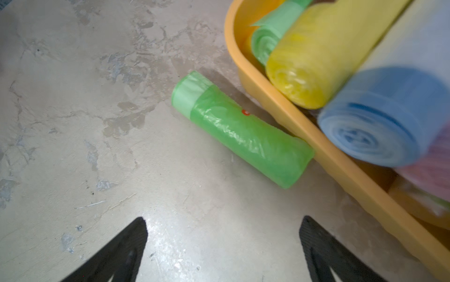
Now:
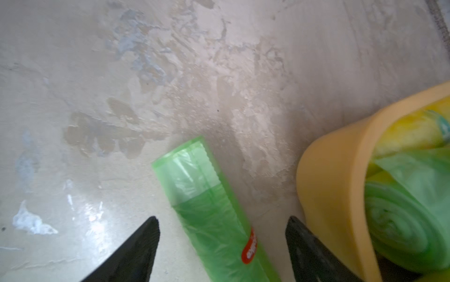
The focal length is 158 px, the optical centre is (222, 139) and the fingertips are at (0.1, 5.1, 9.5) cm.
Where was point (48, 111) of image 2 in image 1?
[92, 126]
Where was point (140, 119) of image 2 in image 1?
[138, 105]
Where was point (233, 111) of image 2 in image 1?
[188, 71]
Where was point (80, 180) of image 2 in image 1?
[119, 152]
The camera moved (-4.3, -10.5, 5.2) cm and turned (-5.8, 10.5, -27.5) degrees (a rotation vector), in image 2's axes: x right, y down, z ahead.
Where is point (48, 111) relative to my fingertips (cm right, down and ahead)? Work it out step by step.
In image 1: (92, 126)
Lens distortion: small
Without the rotation = (92, 126) rotated by (5.8, -10.5, 27.5) degrees = (60, 26)
Shift in y = 26 − 111 = -85 px
Pixels from centre = 26 − 139 = -113 px
Depth = (focal length × move down − pixels from centre × move ahead) / shift = (158 × (-10.5) − (-113) × 5.2) / (-85) = (-1659 − (-587.6)) / (-85) = -1071.4 / (-85) = 12.6 cm
Right of the camera = (x − centre x) × depth / focal length = (48 − 222) × 12.6 / 158 = -13.9 cm
Down from the camera = (y − centre y) × depth / focal length = (111 − 139) × 12.6 / 158 = -2.2 cm
Offset = (right, down, depth) − fingertips = (-13.9, -2.2, 12.6) − (0.1, 5.1, 9.5) = (-14.0, -7.3, 3.1) cm
Is that point where the fingertips would close? no
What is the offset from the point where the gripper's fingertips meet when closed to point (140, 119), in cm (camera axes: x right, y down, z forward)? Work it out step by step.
In image 1: (138, 105)
Lens distortion: small
Without the rotation = (138, 105) rotated by (5.8, -10.5, 27.5) degrees = (128, 35)
Shift in y = 35 − 119 = -84 px
Pixels from centre = 35 − 139 = -104 px
Depth = (focal length × move down − pixels from centre × move ahead) / shift = (158 × (-10.5) − (-104) × 5.2) / (-84) = (-1659 − (-540.8)) / (-84) = -1118.2 / (-84) = 13.3 cm
Right of the camera = (x − centre x) × depth / focal length = (140 − 222) × 13.3 / 158 = -6.9 cm
Down from the camera = (y − centre y) × depth / focal length = (119 − 139) × 13.3 / 158 = -1.7 cm
Offset = (right, down, depth) − fingertips = (-6.9, -1.7, 13.3) − (0.1, 5.1, 9.5) = (-7.0, -6.8, 3.8) cm
Is that point where the fingertips would close? no
